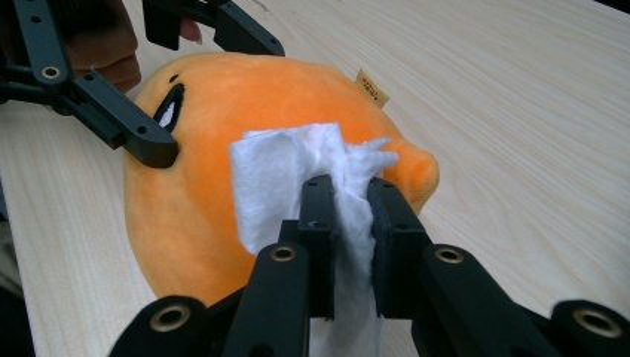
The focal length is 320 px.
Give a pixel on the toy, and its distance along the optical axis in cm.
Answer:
[223,127], 11.4 cm

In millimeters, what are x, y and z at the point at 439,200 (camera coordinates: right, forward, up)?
(80, 208, -14)

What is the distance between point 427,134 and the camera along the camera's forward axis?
0.243 m

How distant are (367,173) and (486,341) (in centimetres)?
5.7

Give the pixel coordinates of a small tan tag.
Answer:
[372, 85]

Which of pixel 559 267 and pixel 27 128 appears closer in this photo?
pixel 559 267

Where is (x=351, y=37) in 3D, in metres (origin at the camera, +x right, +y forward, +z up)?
(0.037, 0.322, 0.140)

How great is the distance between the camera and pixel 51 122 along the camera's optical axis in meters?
0.243

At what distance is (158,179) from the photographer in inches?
5.22

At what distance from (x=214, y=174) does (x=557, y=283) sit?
0.627ft

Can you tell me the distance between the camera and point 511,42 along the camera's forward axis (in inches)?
12.74

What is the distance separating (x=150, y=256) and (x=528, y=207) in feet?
0.708

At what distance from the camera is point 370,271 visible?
0.084m

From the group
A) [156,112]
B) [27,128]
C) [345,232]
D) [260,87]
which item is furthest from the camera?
[27,128]

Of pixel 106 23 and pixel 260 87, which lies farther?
pixel 106 23

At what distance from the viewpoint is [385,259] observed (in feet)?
0.242

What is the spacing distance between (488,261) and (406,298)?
0.444ft

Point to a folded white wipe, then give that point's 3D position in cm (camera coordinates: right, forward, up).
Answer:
(278, 174), at (-1.0, 9.3, 0.1)

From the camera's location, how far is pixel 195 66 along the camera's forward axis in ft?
0.469

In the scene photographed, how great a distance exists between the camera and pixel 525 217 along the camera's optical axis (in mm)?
201
